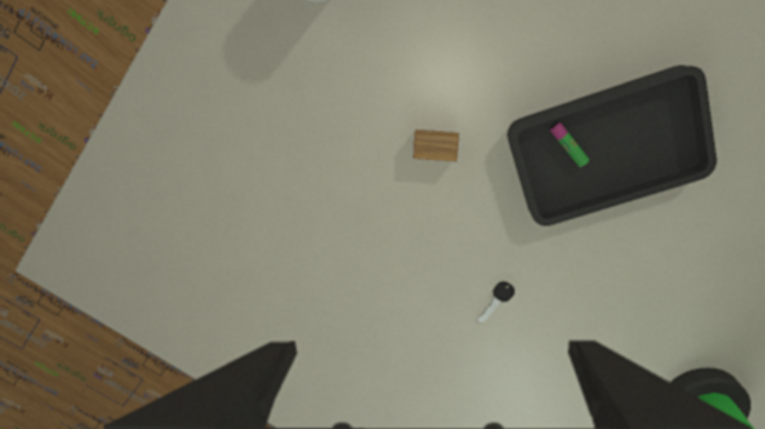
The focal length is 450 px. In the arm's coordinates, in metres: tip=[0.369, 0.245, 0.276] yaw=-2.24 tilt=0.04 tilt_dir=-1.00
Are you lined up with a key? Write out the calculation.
Key: pixel (499, 297)
Where the gripper would land: (441, 164)
Error right in the image ≈ 0.055 m
Error up in the image ≈ -0.136 m
Image right, in the arm's axes = (cos(yaw), sin(yaw)) = (cos(-2.24), sin(-2.24)) = (-0.620, -0.784)
Image up, in the arm's axes = (-sin(yaw), cos(yaw)) = (0.784, -0.620)
Move = error right × image right + error up × image up = 0.055 × (-0.620, -0.784) + (-0.136) × (0.784, -0.620) = (-0.141, 0.041) m
Target = tip + move = (0.369, 0.245) + (-0.141, 0.041) = (0.228, 0.286) m
Length of the move = √((-0.141)² + 0.041²) = 0.147 m
Lined up (within 0.02 m)? 0.147 ≥ 0.02, so no
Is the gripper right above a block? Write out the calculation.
Block: pixel (435, 145)
Where the gripper would land: (441, 164)
Error right in the image ≈ -0.005 m
Error up in the image ≈ 0.022 m
Image right, in the arm's axes = (cos(yaw), sin(yaw)) = (cos(-2.24), sin(-2.24)) = (-0.620, -0.784)
Image up, in the arm's axes = (-sin(yaw), cos(yaw)) = (0.784, -0.620)
Move = error right × image right + error up × image up = -0.005 × (-0.620, -0.784) + 0.022 × (0.784, -0.620) = (0.020, -0.010) m
Target = tip + move = (0.369, 0.245) + (0.020, -0.010) = (0.389, 0.235) m
Length of the move = √(0.020² + (-0.010)²) = 0.022 m
Lined up (within 0.02 m)? 0.022 ≥ 0.02, so no
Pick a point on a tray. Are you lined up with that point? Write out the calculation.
Tray: pixel (619, 145)
Where the gripper would land: (441, 164)
Error right in the image ≈ 0.157 m
Error up in the image ≈ 0.016 m
Image right, in the arm's axes = (cos(yaw), sin(yaw)) = (cos(-2.24), sin(-2.24)) = (-0.620, -0.784)
Image up, in the arm's axes = (-sin(yaw), cos(yaw)) = (0.784, -0.620)
Move = error right × image right + error up × image up = 0.157 × (-0.620, -0.784) + 0.016 × (0.784, -0.620) = (-0.085, -0.133) m
Target = tip + move = (0.369, 0.245) + (-0.085, -0.133) = (0.284, 0.112) m
Length of the move = √((-0.085)² + (-0.133)²) = 0.158 m
Lined up (within 0.02 m)? 0.158 ≥ 0.02, so no
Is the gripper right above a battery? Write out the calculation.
Battery: pixel (569, 144)
Where the gripper would land: (441, 164)
Error right in the image ≈ 0.111 m
Error up in the image ≈ 0.020 m
Image right, in the arm's axes = (cos(yaw), sin(yaw)) = (cos(-2.24), sin(-2.24)) = (-0.620, -0.784)
Image up, in the arm's axes = (-sin(yaw), cos(yaw)) = (0.784, -0.620)
Move = error right × image right + error up × image up = 0.111 × (-0.620, -0.784) + 0.020 × (0.784, -0.620) = (-0.053, -0.099) m
Target = tip + move = (0.369, 0.245) + (-0.053, -0.099) = (0.316, 0.146) m
Length of the move = √((-0.053)² + (-0.099)²) = 0.112 m
Lined up (within 0.02 m)? 0.112 ≥ 0.02, so no
